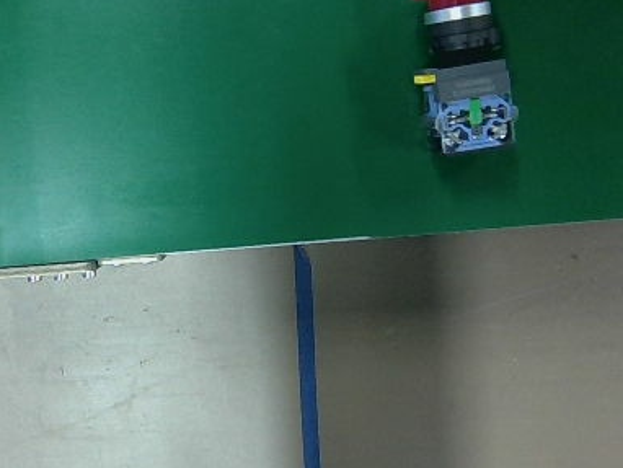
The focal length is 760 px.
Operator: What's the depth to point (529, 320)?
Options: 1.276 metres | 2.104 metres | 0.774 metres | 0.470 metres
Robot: 0.470 metres
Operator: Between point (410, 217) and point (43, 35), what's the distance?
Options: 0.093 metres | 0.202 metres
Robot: 0.202 metres
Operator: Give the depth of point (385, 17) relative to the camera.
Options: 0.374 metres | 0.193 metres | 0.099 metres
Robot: 0.374 metres
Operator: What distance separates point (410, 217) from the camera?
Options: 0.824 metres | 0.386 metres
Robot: 0.386 metres
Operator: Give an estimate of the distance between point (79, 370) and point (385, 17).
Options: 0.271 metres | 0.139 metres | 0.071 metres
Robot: 0.271 metres
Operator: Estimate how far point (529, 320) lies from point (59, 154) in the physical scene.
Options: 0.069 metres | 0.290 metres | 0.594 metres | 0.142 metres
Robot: 0.290 metres
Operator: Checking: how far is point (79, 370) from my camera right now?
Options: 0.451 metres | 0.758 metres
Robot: 0.451 metres
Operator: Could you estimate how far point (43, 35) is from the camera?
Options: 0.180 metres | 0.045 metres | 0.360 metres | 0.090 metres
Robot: 0.360 metres
